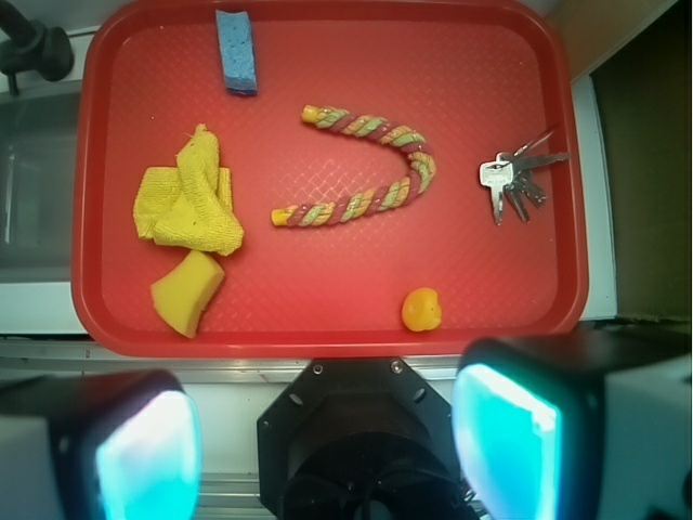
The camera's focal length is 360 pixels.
Q1. Where along the depth axis is the point at x=421, y=311, counting from the camera? Report lengths in inches.
A1. 10.2

Q2. is the spot at x=661, y=53 further away than 3.7 inches from cam
A2. yes

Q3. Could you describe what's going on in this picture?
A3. Several small household items are spread out on a tray, including a folded cloth, two sponge-like pieces, a twisted rope, a bunch of keys and a small rounded object. The tray sits beside what looks like a sink, and parts of a gripper with glowing pads show at the bottom.

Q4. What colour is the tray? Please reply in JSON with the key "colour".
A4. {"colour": "red"}

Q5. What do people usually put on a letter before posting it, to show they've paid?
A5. A postage stamp

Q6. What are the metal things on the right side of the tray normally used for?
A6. Opening locks

